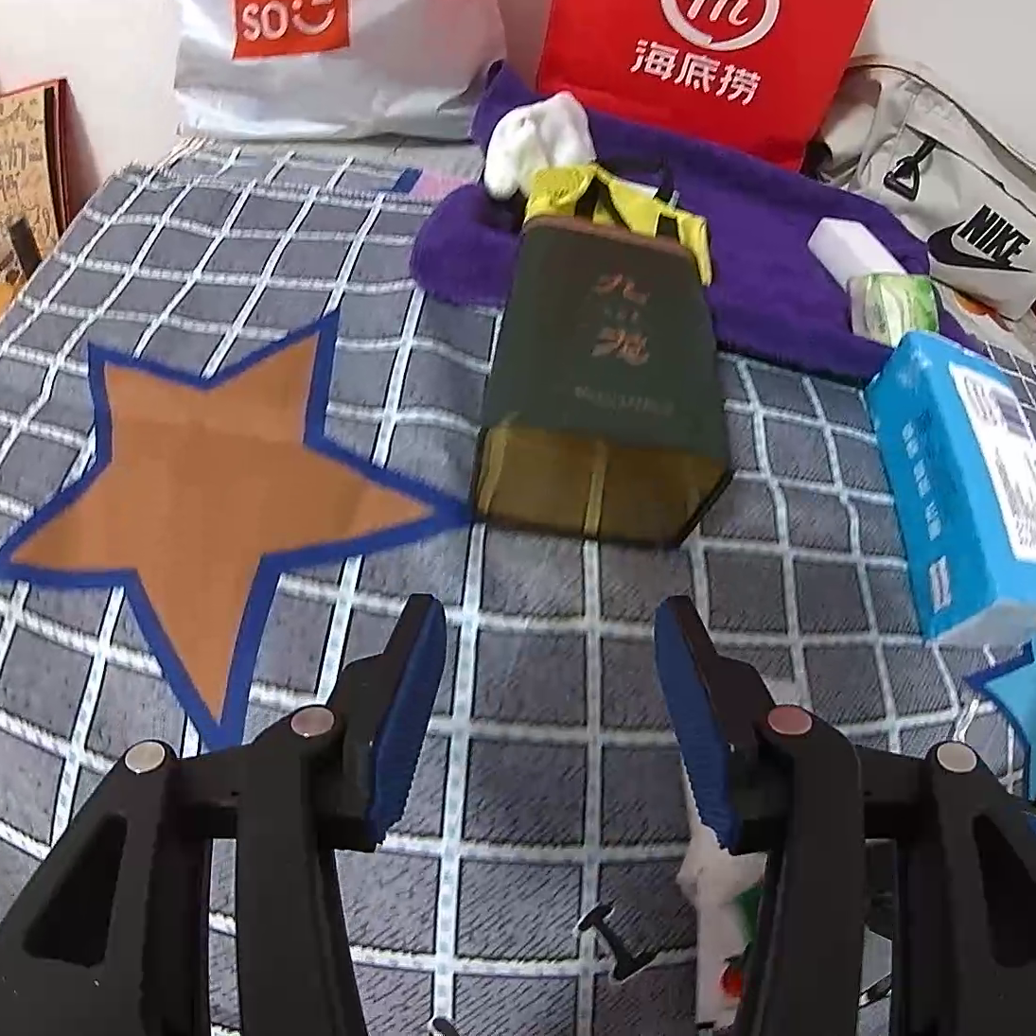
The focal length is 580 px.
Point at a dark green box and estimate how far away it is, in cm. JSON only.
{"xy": [604, 431], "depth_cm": 16.8}
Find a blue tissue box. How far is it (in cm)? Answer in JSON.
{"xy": [987, 538], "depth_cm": 19.2}
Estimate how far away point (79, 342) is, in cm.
21.0
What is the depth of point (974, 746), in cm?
19.0
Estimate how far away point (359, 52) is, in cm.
27.9
